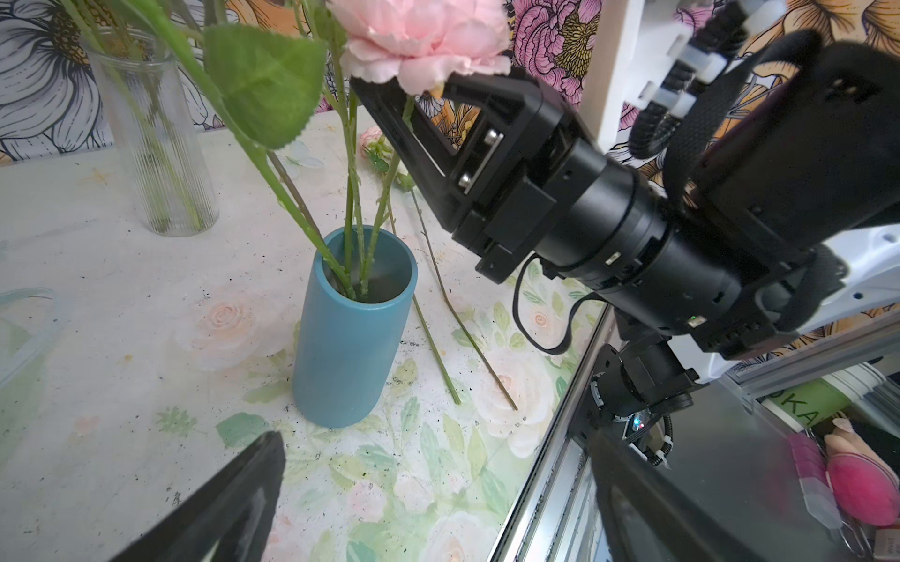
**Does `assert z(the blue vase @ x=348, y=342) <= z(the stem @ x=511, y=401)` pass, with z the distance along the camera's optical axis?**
Yes.

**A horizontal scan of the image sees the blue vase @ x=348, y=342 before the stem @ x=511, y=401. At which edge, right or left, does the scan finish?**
Right.

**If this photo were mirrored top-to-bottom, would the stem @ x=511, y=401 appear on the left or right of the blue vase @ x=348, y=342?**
Right.

